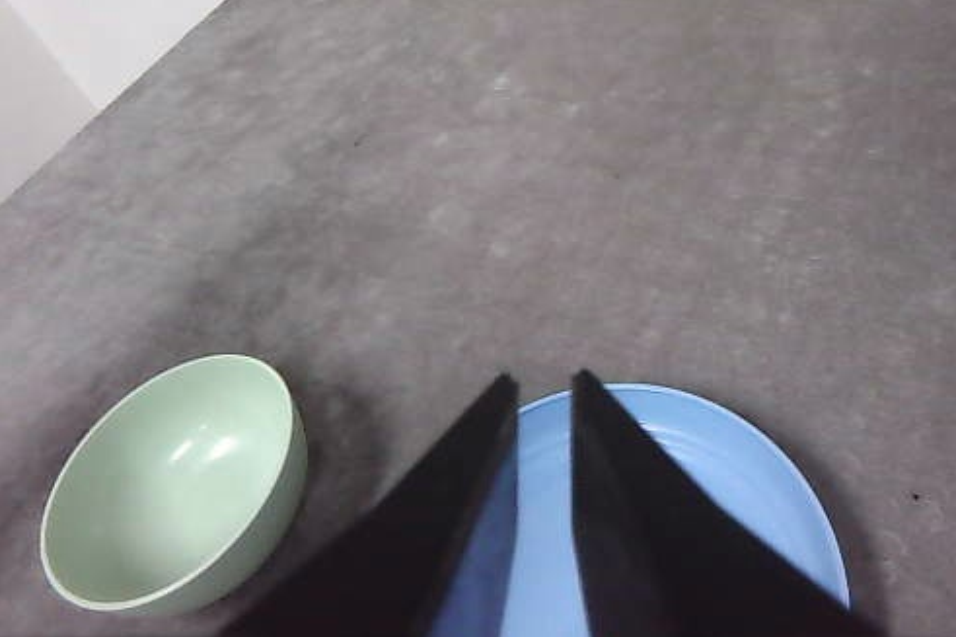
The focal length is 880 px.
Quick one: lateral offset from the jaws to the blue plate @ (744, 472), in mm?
89 millimetres to the right
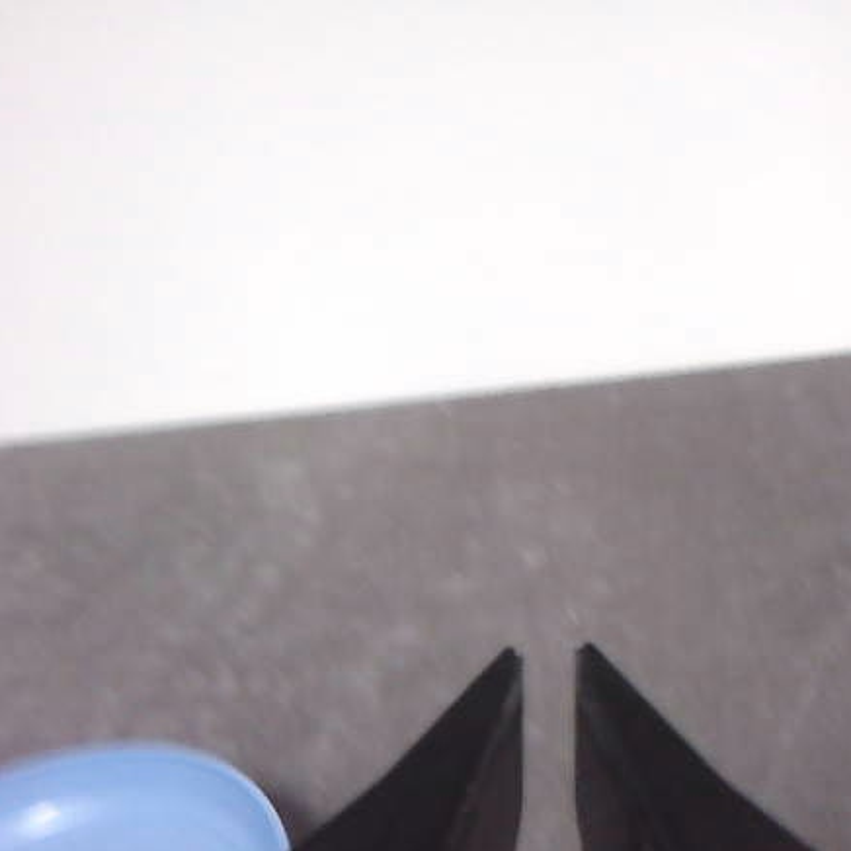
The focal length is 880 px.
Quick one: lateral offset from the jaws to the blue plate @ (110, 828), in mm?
171 millimetres to the left
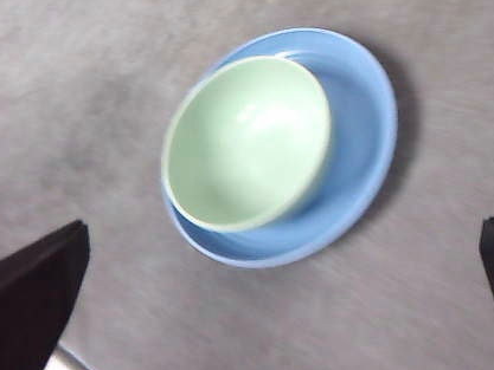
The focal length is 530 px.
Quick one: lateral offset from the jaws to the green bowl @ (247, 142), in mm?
31 millimetres to the left
